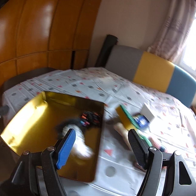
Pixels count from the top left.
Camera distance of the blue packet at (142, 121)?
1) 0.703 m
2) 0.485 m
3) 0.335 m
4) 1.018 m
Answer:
3)
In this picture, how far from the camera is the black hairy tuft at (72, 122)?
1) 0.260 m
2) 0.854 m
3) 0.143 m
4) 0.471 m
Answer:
1)
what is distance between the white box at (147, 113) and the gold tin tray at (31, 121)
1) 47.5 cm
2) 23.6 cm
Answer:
1)
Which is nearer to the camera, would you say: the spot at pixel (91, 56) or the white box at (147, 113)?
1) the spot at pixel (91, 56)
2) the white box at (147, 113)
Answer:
2)
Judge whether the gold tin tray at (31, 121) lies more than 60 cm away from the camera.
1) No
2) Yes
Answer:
1)
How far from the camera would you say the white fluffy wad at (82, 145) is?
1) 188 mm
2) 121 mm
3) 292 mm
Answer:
1)
